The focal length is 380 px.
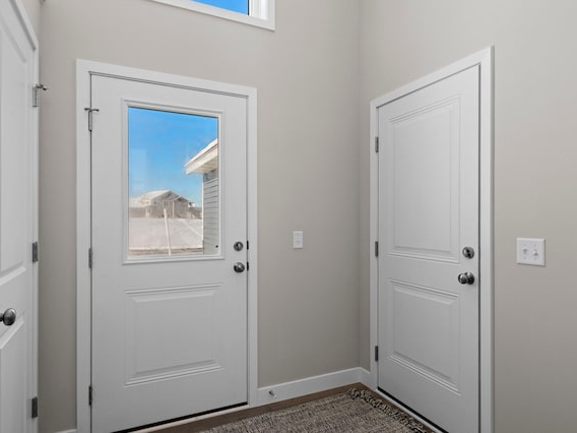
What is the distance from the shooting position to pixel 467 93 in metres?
1.95

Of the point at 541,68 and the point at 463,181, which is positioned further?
the point at 463,181

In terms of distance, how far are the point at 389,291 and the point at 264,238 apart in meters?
0.91

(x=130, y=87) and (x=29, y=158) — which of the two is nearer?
(x=29, y=158)

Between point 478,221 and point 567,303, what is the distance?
0.52 meters

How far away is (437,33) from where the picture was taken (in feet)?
7.04

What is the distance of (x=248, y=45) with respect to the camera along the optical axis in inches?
96.5

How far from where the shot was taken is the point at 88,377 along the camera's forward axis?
2.04 m

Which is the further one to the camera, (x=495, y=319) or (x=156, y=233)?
(x=156, y=233)

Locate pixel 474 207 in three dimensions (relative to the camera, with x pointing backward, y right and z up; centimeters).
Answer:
(-193, 94, 4)

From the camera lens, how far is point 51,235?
6.44ft

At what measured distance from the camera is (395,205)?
97.3 inches

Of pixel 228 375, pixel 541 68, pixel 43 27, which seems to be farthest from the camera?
pixel 228 375

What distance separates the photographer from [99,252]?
207 cm

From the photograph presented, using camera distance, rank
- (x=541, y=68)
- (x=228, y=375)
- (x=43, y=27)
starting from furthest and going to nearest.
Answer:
(x=228, y=375), (x=43, y=27), (x=541, y=68)

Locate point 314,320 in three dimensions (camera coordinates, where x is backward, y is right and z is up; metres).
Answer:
(-2.67, 0.18, -0.73)

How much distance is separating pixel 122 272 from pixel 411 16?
90.4 inches

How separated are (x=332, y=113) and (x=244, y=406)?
2065 millimetres

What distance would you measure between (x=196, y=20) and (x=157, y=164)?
0.91m

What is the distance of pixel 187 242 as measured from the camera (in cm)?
230

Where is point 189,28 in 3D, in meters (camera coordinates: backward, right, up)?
(-2.28, -0.60, 1.13)

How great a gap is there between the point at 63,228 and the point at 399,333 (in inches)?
81.7

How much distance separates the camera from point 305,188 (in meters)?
2.63
